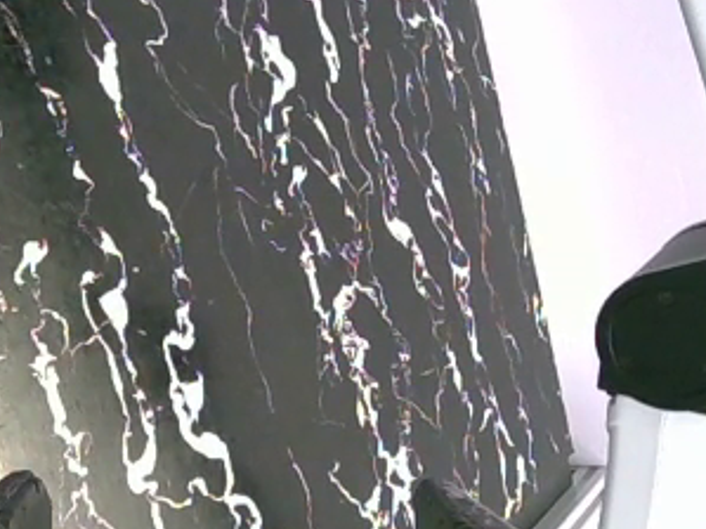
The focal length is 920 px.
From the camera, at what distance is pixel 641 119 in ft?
2.408

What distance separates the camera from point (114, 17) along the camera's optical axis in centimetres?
43.6

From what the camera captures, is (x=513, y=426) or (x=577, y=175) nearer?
(x=513, y=426)

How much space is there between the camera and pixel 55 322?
38.4 centimetres

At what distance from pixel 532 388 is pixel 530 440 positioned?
0.041 metres

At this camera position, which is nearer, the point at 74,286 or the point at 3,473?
the point at 3,473

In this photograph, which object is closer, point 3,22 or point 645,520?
point 3,22

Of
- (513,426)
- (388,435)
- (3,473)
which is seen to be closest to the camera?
(3,473)

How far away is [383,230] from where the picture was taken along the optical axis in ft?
1.956

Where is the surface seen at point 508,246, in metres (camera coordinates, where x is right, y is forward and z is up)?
(0.117, 0.730, 0.012)

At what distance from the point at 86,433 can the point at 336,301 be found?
0.645 feet

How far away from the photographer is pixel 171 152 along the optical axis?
45.4 centimetres

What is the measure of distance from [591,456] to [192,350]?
48.1cm

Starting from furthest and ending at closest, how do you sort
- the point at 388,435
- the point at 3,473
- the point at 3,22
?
the point at 388,435 → the point at 3,22 → the point at 3,473

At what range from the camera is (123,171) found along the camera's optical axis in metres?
0.428

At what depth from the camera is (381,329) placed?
58.0 centimetres

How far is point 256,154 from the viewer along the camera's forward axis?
0.505 m

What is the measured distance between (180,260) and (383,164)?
19.7 centimetres

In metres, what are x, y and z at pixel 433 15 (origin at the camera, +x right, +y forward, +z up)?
(0.054, 0.680, 0.173)

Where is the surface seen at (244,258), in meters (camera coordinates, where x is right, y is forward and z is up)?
(-0.058, 0.487, 0.003)

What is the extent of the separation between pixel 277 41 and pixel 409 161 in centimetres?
13.8

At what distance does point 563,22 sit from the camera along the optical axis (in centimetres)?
74.5

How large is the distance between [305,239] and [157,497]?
7.05 inches
